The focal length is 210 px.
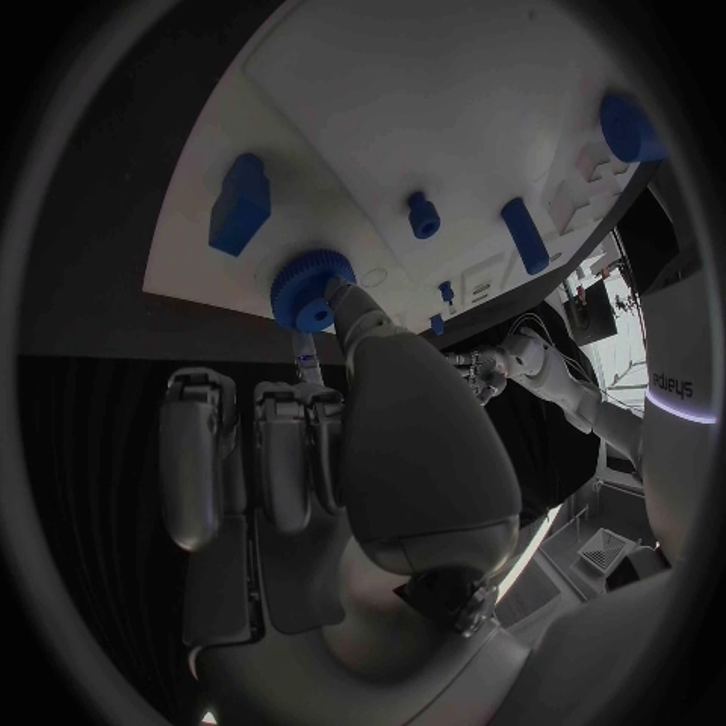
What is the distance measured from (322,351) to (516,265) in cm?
28.9

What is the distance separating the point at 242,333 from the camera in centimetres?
18.6

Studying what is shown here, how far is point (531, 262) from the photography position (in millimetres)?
85

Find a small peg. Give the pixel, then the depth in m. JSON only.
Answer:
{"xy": [424, 217], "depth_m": 0.076}

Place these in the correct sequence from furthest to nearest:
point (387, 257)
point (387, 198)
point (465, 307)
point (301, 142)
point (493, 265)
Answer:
point (465, 307)
point (493, 265)
point (387, 257)
point (387, 198)
point (301, 142)

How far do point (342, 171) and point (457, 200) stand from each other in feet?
0.207

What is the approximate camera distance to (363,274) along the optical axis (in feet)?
0.502

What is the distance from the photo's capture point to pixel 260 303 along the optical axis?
0.143 metres

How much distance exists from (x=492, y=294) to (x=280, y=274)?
306 millimetres

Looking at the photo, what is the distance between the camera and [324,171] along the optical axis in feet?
0.233

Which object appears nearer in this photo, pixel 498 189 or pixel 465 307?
pixel 498 189

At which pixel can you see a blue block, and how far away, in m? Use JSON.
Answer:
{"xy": [241, 201], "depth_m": 0.047}

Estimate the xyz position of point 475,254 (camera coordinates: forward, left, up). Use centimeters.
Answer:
(16.8, -11.5, 8.4)

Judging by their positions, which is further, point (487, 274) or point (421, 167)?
point (487, 274)

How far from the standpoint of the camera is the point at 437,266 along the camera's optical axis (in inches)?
6.67

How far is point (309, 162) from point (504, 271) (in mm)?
255

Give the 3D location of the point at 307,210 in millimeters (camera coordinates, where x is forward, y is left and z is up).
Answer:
(87, 24, 59)

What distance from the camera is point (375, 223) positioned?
8.9cm

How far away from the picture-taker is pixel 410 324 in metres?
0.312
